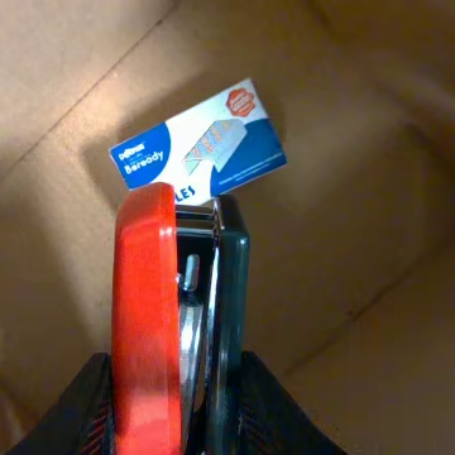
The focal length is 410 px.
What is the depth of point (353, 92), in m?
0.146
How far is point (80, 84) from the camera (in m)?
0.138
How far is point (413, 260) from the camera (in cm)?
15.4
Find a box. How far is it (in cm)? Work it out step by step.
Position in the image: (211, 149)
Edge pixels: (130, 189), (268, 120)
Size in the image = sqrt((268 - 130)^2 + (189 - 120)^2) = 154 px
Actual size: about 5.2 cm
Depth = focal length * actual size / size in the image = 410 * 5.2 / 154 = 13.8 cm
